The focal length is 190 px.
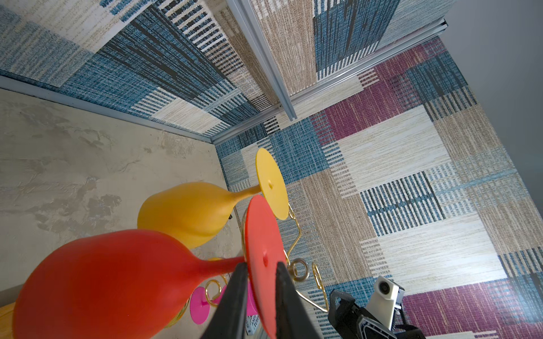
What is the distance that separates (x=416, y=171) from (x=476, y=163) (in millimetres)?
159

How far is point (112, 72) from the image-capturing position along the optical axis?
1.291 feet

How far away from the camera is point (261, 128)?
85.8cm

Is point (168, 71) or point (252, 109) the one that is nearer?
point (168, 71)

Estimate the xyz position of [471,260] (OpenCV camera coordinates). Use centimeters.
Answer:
(67.6, 28.9, 60.8)

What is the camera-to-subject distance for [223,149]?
91.6 centimetres

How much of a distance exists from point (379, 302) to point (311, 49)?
1.952ft

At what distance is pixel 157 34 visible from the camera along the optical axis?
355mm

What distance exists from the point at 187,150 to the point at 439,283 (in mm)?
952

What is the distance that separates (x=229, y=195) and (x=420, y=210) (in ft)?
2.413

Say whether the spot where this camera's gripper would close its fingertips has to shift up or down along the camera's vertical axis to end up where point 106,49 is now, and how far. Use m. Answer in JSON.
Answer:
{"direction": "up", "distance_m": 0.246}

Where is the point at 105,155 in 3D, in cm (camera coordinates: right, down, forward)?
(-32.8, -1.7, 40.1)

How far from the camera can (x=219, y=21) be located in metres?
0.376

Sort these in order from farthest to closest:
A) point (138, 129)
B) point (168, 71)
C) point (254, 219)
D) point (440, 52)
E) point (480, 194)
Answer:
1. point (440, 52)
2. point (480, 194)
3. point (138, 129)
4. point (168, 71)
5. point (254, 219)

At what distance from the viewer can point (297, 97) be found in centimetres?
78.6

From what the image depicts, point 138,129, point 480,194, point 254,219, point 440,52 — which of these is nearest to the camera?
point 254,219

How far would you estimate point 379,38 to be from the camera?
609mm

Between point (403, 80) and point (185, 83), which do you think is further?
point (403, 80)

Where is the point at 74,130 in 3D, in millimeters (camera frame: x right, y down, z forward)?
(-357, -59, 364)

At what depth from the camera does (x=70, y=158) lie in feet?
1.124

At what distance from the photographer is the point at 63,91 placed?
1.264 ft

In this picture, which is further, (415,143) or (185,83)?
(415,143)

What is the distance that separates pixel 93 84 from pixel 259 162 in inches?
17.09

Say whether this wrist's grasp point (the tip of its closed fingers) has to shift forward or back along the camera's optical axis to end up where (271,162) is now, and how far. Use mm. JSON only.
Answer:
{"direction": "forward", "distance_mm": 130}

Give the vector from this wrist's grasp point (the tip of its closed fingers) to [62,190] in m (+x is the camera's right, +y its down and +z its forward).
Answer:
(-0.329, -0.009, 0.223)

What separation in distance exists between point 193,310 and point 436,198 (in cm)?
80.9

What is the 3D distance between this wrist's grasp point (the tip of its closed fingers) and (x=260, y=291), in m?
0.007
